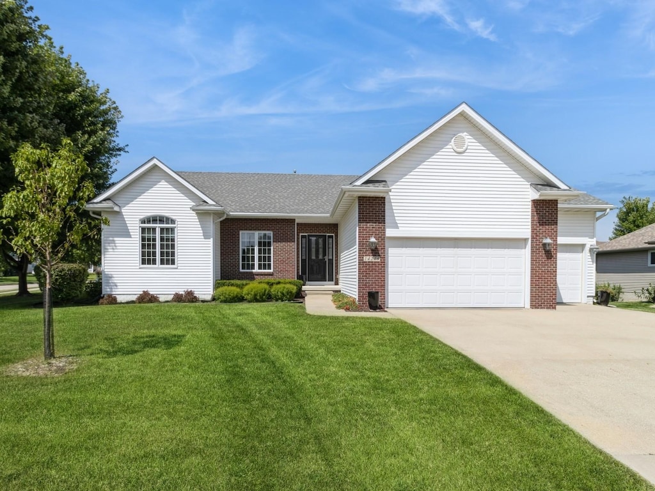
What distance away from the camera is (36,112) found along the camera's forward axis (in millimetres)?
14750

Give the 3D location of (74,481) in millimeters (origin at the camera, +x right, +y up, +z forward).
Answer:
(-2096, -1958, 3654)

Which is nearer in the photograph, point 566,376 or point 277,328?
point 566,376

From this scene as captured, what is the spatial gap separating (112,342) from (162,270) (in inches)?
325

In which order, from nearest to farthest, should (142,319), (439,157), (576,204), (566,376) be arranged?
(566,376)
(142,319)
(439,157)
(576,204)

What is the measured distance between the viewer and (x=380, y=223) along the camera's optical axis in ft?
43.8

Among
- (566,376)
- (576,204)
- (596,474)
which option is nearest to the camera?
(596,474)

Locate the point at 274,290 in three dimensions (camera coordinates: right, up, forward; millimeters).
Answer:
(-1954, -1650, 16141)

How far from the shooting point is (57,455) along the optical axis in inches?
161

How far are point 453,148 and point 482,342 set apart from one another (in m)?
7.12

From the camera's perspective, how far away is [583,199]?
17312 mm

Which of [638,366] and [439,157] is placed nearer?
[638,366]

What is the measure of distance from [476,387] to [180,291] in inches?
514

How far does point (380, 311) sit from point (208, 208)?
7.60 metres

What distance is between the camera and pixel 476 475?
3797mm

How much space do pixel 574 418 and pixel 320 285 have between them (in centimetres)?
1554

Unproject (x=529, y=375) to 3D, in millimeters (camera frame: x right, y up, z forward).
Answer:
(2997, -1933, 6551)

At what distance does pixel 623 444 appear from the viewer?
4359mm

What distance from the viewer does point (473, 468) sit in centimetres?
391

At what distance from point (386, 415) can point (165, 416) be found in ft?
8.25

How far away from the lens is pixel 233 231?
18516mm

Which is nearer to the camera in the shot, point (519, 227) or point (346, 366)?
point (346, 366)

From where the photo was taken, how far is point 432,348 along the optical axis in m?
7.98
